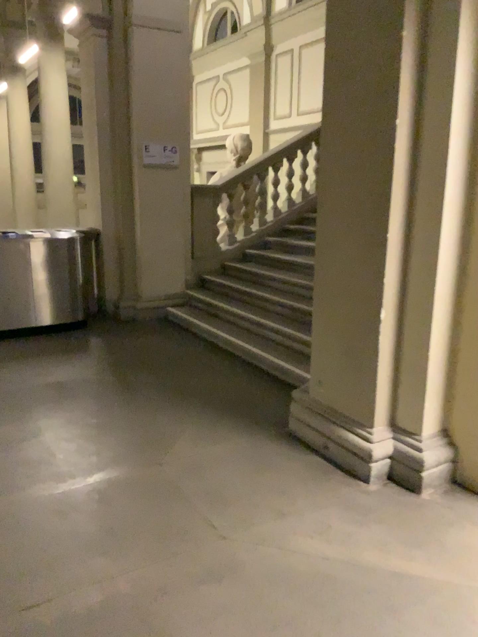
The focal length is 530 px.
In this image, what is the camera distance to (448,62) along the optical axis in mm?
2357

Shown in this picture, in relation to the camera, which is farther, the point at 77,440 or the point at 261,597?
the point at 77,440

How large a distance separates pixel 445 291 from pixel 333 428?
3.14 feet

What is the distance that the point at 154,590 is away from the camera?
1.98 metres

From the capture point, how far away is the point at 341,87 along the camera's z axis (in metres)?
2.74

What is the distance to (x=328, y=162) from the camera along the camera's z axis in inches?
112

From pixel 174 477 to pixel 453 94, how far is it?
227cm

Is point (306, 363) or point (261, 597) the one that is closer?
point (261, 597)

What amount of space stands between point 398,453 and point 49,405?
7.55 feet

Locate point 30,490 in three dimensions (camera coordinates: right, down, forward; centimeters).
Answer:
(-103, 88, 263)

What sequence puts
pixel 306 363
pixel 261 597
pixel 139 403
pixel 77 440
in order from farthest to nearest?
pixel 306 363 > pixel 139 403 > pixel 77 440 > pixel 261 597

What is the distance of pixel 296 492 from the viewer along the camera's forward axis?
264 cm

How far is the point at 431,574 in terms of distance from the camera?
2086 millimetres

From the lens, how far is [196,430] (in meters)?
3.31

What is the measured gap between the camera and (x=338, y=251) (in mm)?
2893

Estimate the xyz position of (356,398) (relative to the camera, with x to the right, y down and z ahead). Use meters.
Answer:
(0.64, 0.47, 2.90)

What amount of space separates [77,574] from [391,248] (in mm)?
1986

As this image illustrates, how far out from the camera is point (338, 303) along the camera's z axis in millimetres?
2945

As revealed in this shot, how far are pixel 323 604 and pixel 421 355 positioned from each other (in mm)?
1296

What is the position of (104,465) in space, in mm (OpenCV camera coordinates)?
(-721, 831, 2875)

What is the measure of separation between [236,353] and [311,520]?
7.64ft

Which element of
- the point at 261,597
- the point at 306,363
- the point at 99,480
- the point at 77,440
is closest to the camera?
the point at 261,597

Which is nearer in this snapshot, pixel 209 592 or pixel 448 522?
pixel 209 592
